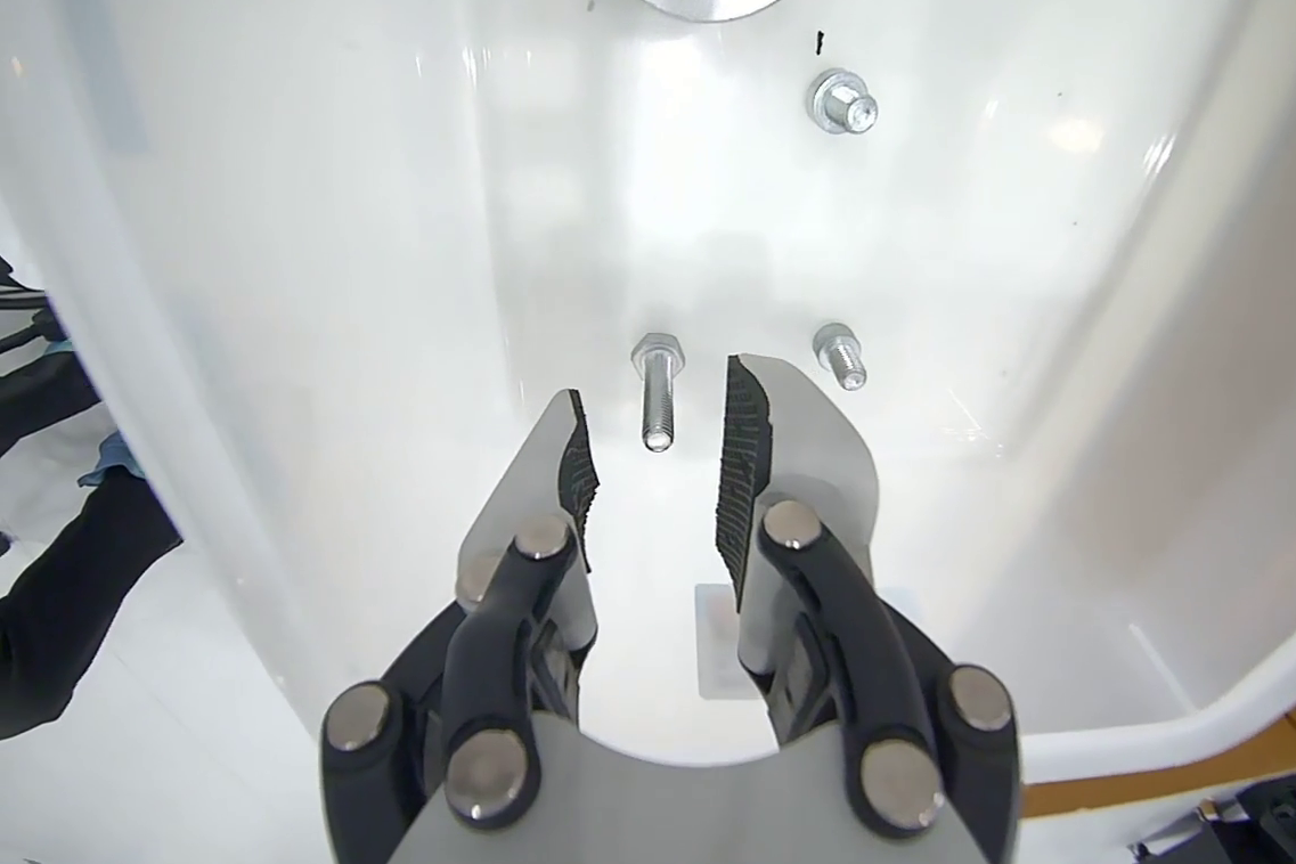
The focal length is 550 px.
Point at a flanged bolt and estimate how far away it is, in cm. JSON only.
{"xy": [842, 102], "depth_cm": 11.8}
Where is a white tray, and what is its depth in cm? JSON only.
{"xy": [1151, 300], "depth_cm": 15.6}
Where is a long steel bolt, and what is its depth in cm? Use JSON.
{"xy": [658, 392], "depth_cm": 14.3}
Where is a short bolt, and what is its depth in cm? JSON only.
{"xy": [838, 357], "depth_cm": 15.2}
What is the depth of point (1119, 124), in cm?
12.7
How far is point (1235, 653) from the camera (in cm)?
11.3
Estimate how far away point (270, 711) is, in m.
1.662
